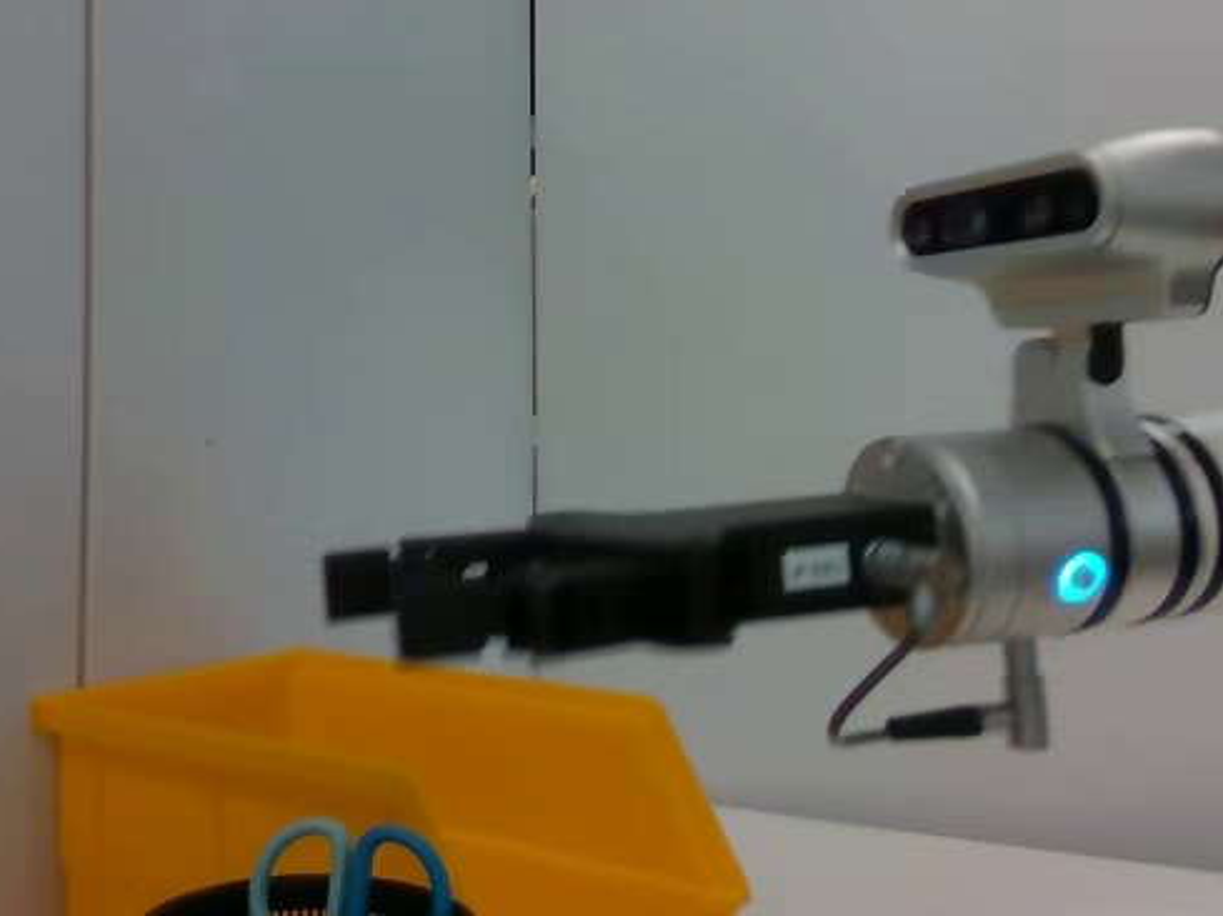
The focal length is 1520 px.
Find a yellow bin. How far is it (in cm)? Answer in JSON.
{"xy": [561, 802], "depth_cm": 56.6}
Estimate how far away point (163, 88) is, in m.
0.633
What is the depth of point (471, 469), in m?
0.865
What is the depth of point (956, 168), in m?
0.835
